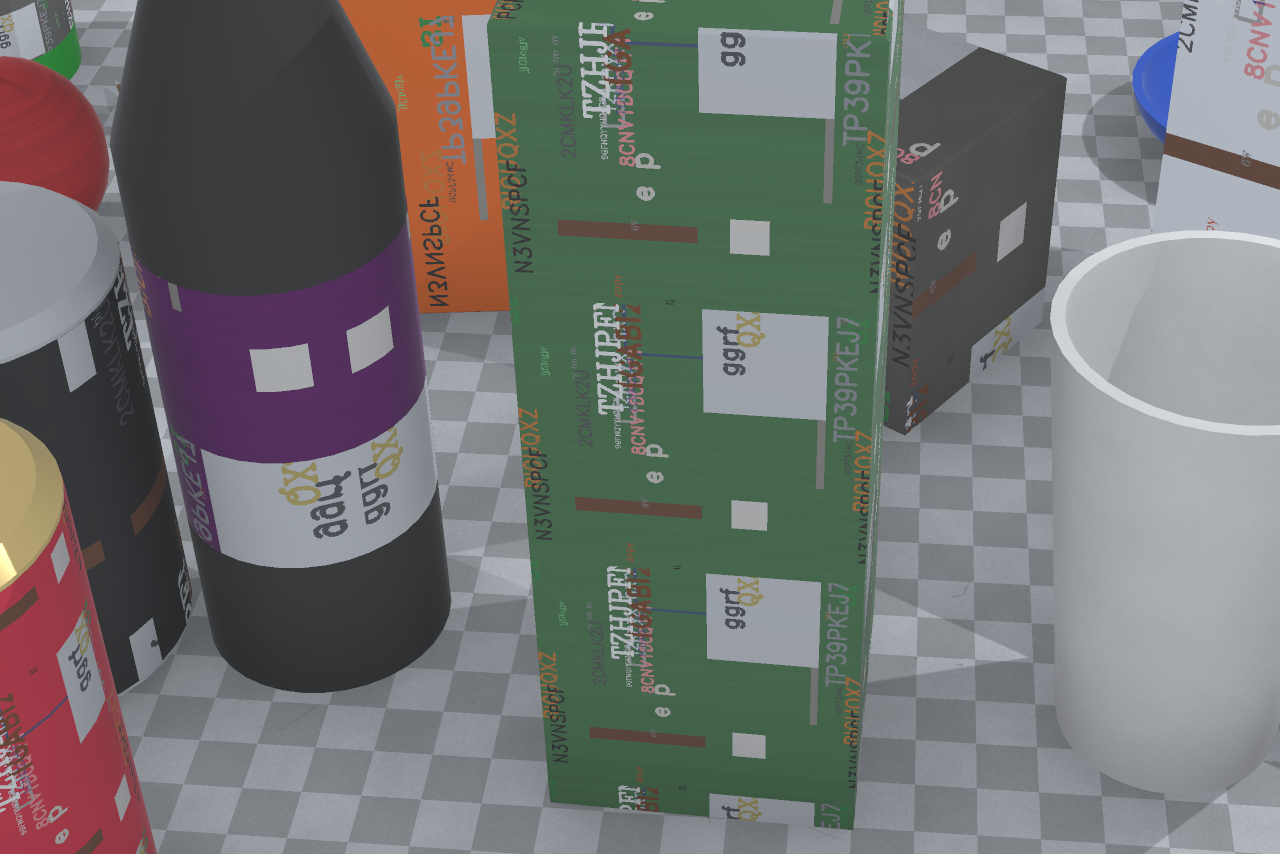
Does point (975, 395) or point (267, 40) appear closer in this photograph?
point (267, 40)

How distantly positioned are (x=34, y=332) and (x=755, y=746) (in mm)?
175

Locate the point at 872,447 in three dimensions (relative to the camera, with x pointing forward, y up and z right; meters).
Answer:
(0.422, -0.004, 0.045)

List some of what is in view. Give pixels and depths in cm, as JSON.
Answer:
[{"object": "box", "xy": [700, 387], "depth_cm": 40.8}]

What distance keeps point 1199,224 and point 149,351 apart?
0.976 ft

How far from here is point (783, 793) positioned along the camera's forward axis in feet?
1.552

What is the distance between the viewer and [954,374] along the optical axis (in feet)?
1.954

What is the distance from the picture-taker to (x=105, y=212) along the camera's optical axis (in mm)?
690

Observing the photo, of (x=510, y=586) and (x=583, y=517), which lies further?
(x=510, y=586)

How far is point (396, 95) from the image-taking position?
0.594 m

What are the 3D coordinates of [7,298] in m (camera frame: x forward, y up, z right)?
(0.457, 0.027, -0.133)

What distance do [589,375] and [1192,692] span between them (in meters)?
0.151

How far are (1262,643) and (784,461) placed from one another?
0.114 meters

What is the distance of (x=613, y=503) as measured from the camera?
1.407ft

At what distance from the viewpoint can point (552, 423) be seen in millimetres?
419

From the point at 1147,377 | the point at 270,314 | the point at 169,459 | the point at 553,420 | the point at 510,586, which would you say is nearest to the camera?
the point at 553,420

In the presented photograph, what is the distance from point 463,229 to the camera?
621 millimetres

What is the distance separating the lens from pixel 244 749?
0.503m
